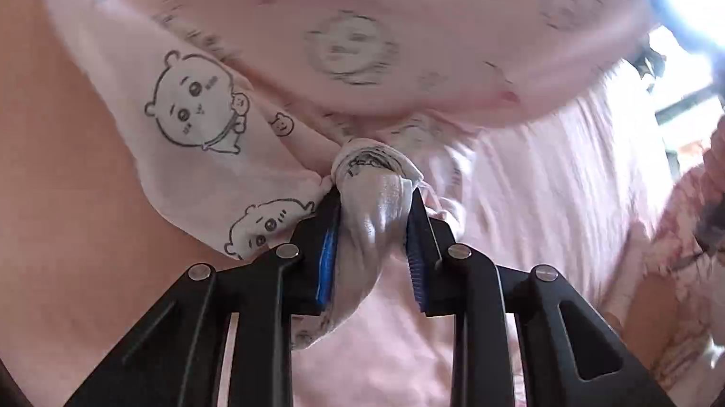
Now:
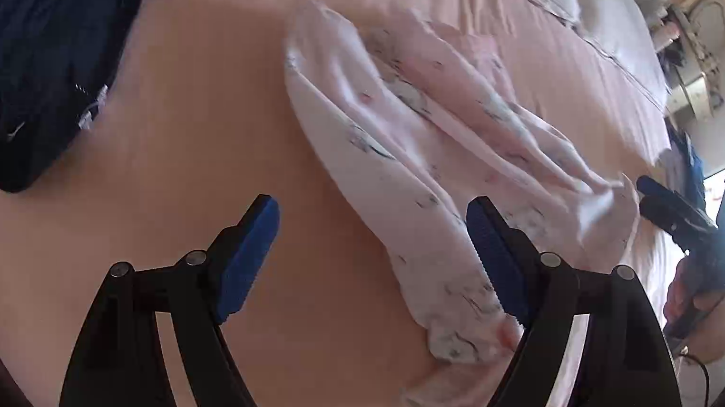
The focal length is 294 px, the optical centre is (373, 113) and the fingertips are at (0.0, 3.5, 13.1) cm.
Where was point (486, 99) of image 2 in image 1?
out of view
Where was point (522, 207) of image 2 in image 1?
[332, 18]
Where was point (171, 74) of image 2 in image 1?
out of view
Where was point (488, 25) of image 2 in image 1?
out of view
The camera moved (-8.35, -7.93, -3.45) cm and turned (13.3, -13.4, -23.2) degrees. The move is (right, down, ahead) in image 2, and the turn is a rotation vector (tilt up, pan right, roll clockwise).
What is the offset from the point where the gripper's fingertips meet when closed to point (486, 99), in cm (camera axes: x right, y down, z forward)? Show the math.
Same point in image 1: out of view, so can't triangulate
Estimated depth ≈ 19.0 cm
Right of the camera ≈ 7.7 cm
Down from the camera ≈ -1.0 cm
From the fingertips = (right, down, depth) - fingertips = (7.7, -1.0, 19.0) - (0.0, 3.5, 13.1) = (7.7, -4.5, 5.9) cm
Would the fingertips close on that exact spot? no
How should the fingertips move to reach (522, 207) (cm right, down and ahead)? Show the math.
Same point in image 1: (332, 18)
Lens distortion: too large to triangulate
Estimated depth ≈ 19.2 cm
Right of the camera ≈ 11.2 cm
Down from the camera ≈ 7.1 cm
From the fingertips = (right, down, depth) - fingertips = (11.2, 7.1, 19.2) - (0.0, 3.5, 13.1) = (11.2, 3.6, 6.1) cm
Would the fingertips close on that exact spot? no
